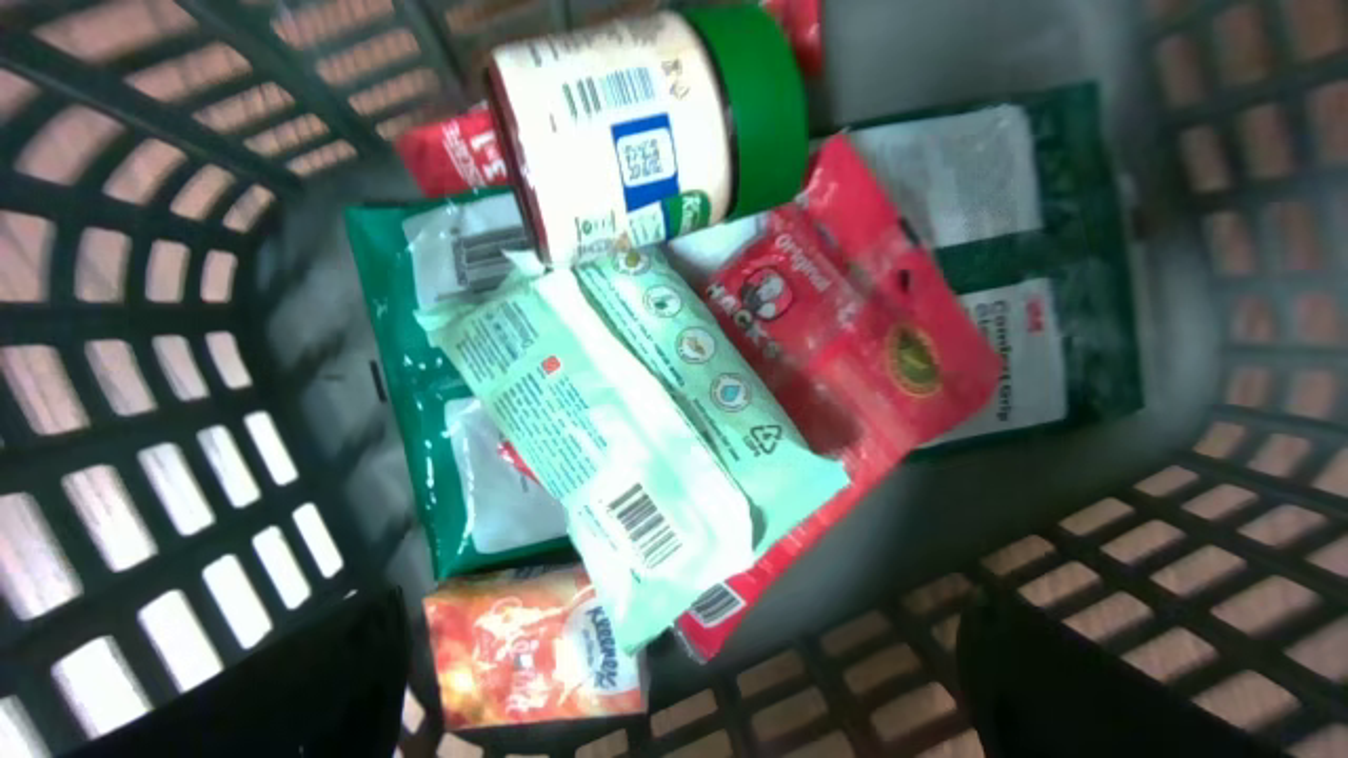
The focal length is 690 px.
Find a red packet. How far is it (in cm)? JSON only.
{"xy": [447, 148], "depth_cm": 23.3}
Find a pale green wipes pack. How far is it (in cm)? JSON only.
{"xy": [592, 422], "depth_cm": 21.0}
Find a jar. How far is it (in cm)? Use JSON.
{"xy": [647, 104], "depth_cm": 18.8}
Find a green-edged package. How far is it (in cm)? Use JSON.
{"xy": [502, 529], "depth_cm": 25.8}
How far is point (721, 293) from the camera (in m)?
0.237
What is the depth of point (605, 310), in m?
0.223
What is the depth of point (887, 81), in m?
0.269
